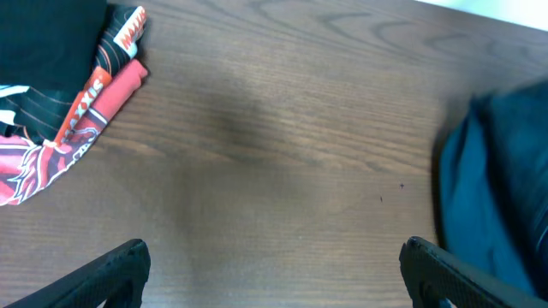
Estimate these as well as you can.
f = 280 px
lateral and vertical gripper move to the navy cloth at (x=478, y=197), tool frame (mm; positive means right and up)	[263, -135]
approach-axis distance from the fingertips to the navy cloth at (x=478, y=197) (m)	0.227
